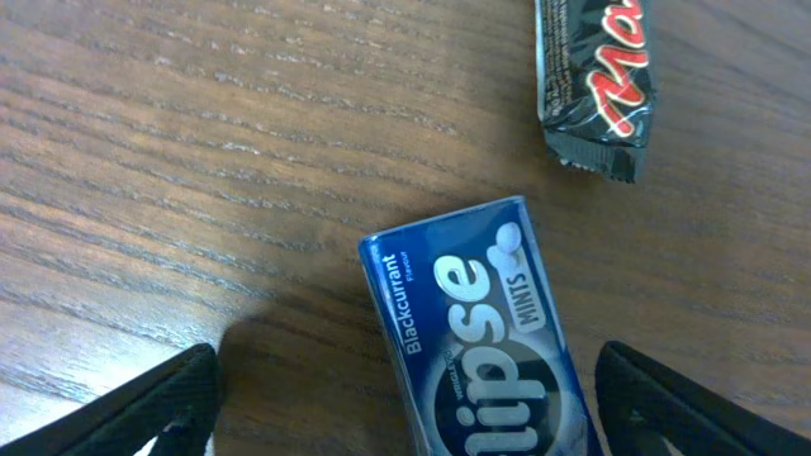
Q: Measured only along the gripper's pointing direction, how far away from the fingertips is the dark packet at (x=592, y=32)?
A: The dark packet at (x=592, y=32) is 1.7 inches ahead.
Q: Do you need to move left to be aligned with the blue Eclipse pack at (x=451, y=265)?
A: nope
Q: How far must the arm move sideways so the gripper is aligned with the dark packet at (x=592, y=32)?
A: Just about 1.9 inches right.
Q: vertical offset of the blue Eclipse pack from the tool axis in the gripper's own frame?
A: Offset is 1.1 inches up.
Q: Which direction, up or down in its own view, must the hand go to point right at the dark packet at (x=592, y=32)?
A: Up, as the camera sees it.
